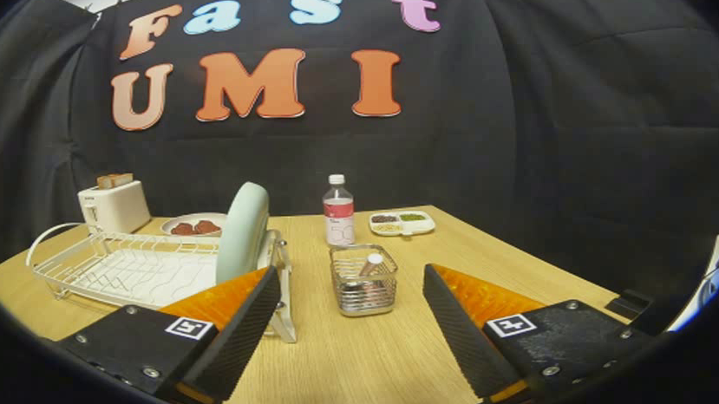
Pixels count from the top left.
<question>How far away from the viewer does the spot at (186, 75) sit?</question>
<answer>0.680 m</answer>
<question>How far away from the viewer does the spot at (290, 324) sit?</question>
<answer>0.295 m</answer>
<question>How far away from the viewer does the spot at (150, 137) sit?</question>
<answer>0.708 m</answer>
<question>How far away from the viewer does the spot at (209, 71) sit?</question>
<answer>0.692 m</answer>
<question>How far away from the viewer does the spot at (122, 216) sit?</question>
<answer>0.528 m</answer>
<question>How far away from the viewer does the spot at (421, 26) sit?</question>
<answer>0.754 m</answer>
